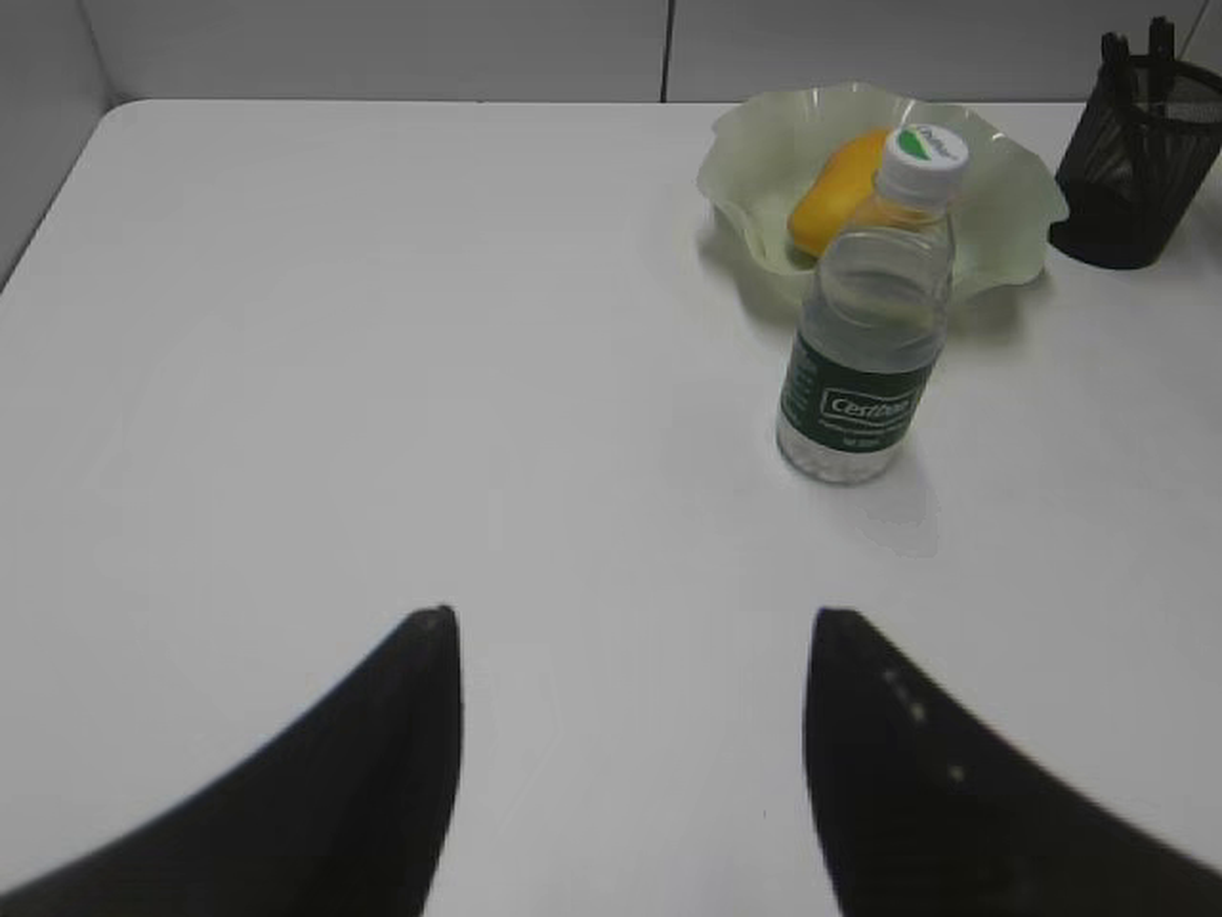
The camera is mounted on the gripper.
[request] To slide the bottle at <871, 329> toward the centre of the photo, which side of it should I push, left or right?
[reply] right
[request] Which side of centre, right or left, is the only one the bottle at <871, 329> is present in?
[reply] right
